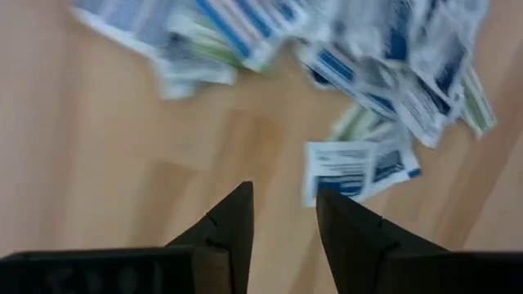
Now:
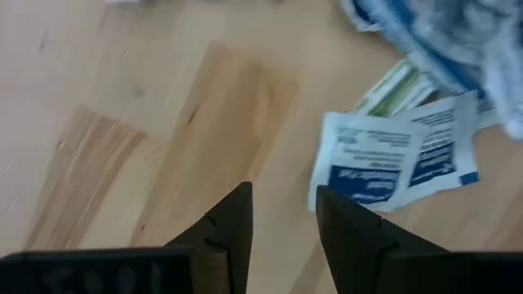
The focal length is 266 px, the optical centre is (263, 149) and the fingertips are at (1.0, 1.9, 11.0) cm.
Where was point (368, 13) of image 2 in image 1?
[325, 80]
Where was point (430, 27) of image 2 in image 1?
[365, 82]
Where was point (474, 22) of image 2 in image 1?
[387, 77]
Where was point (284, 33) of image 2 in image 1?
[274, 98]
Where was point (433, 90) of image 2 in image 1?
[377, 119]
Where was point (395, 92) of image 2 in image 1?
[353, 124]
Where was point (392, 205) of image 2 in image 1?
[364, 196]
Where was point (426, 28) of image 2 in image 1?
[362, 83]
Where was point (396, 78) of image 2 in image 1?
[352, 115]
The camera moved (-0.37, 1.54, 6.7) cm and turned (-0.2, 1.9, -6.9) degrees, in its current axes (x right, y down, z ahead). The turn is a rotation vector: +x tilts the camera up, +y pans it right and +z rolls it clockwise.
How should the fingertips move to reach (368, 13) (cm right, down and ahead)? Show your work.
Match in image 1: (325, 80)
Lens distortion: small
Corrected for the turn = (325, 80) rotated by (0.2, -1.9, 6.9) degrees = (324, 87)
Parallax in y = 87 - 13 = 74 px
Pixels from centre = 87 - 149 = -62 px
Depth = (focal length · move down - pixels from centre · move ahead) / parallax = (266 · 1.54 - (-62) · 6.7) / 74 = (409.64 - (-415.4)) / 74 = 825.04 / 74 = 11.1 cm
Right of the camera = (x - centre x) · depth / focal length = (368 - 263) · 11.1 / 266 = 4.4 cm
Down from the camera = (y - centre y) · depth / focal length = (13 - 149) · 11.1 / 266 = -5.7 cm
Offset = (right, down, depth) - fingertips = (4.4, -5.7, 11.1) - (1.0, 1.9, 11.0) = (3.4, -7.6, 0.1) cm
Is that point where the fingertips would close? no
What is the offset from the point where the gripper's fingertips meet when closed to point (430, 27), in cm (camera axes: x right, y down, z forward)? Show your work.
Match in image 1: (365, 82)
Lens distortion: small
Corrected for the turn = (365, 82) rotated by (0.2, -1.9, 6.9) degrees = (362, 94)
Parallax in x = 362 - 430 = -68 px
Pixels from centre = 362 - 263 = 99 px
Depth = (focal length · move right - pixels from centre · move ahead) / parallax = (266 · (-0.37) - 99 · 6.7) / (-68) = (-98.42 - 663.3) / (-68) = -761.72 / (-68) = 11.2 cm
Right of the camera = (x - centre x) · depth / focal length = (430 - 263) · 11.2 / 266 = 7.0 cm
Down from the camera = (y - centre y) · depth / focal length = (27 - 149) · 11.2 / 266 = -5.1 cm
Offset = (right, down, depth) - fingertips = (7.0, -5.1, 11.2) - (1.0, 1.9, 11.0) = (6.0, -7.0, 0.2) cm
Is that point where the fingertips would close? no
